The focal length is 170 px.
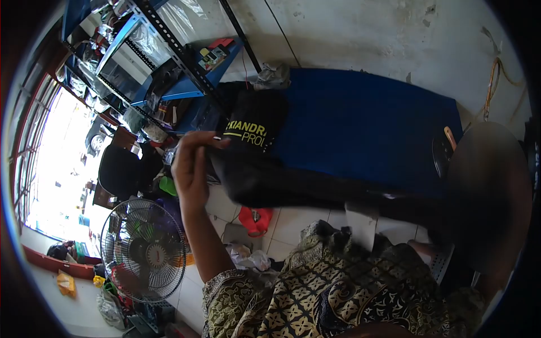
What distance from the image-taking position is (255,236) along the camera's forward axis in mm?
1358

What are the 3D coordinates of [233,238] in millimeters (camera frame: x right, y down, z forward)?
(-322, 635, 1317)

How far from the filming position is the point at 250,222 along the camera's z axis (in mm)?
1404

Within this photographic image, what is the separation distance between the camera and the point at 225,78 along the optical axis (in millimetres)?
1068

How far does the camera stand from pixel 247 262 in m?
1.296

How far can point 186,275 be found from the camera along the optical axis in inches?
23.27

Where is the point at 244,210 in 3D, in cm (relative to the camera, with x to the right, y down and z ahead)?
(-23.7, 41.4, 141.3)

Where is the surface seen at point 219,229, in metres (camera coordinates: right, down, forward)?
(-0.492, 0.638, 1.482)

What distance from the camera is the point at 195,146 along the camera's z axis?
0.652ft

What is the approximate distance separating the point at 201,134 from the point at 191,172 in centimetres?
5.4

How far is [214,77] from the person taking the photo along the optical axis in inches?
26.51

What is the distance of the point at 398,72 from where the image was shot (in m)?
0.593

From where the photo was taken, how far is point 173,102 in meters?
1.197
